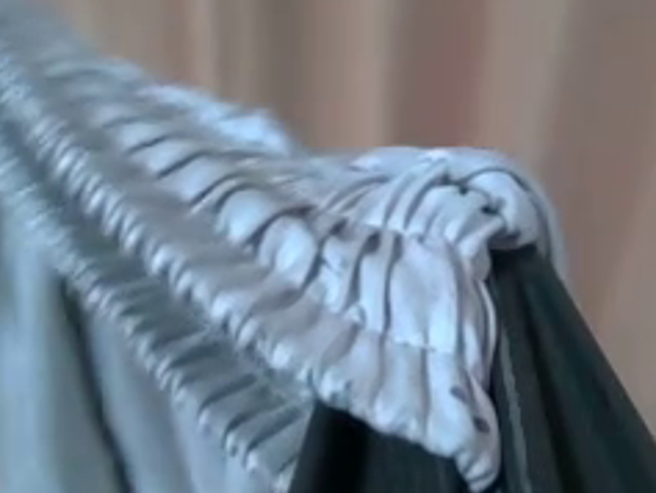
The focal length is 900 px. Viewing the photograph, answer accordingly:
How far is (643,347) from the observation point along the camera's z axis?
96.6cm

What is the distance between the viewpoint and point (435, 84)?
0.91 metres

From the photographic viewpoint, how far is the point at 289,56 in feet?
3.20

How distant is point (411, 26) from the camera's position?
0.89 m

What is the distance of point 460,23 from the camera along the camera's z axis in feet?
2.83

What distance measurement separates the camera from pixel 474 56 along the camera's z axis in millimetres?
874

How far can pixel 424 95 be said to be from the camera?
0.93 m
